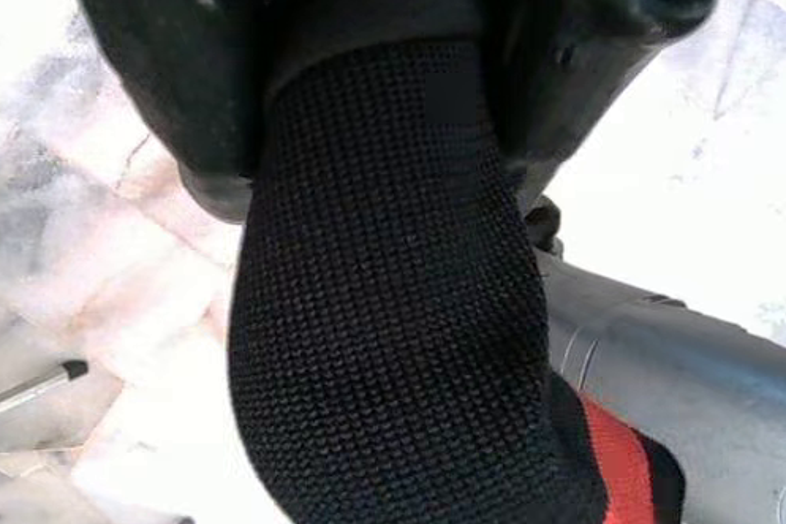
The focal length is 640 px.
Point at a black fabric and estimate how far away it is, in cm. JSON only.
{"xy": [396, 399], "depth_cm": 5.9}
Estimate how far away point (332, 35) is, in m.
0.07
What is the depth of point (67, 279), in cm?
82.1
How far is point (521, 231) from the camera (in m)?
0.07
